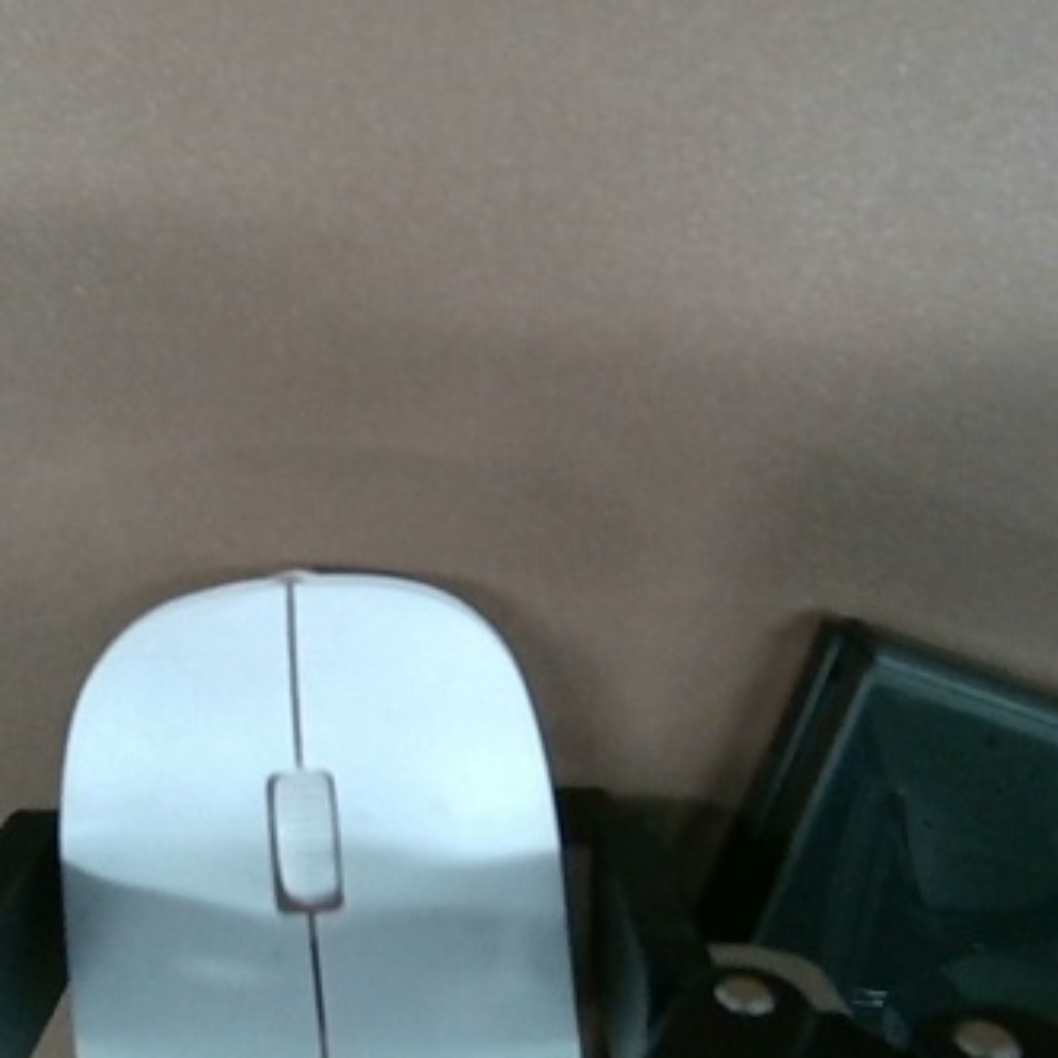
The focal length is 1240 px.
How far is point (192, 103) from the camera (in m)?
0.141
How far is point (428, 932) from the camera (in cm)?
13.1
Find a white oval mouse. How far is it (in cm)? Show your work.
Position in the image: (310, 839)
Edges: (69, 918), (561, 877)
Size in pixels = sqrt((561 - 69)^2 + (918 - 877)^2) = 494 px
Real size: about 5.4 cm
Depth = focal length * real size / size in pixels = 1240 * 5.4 / 494 = 13.6 cm
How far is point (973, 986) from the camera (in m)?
0.144
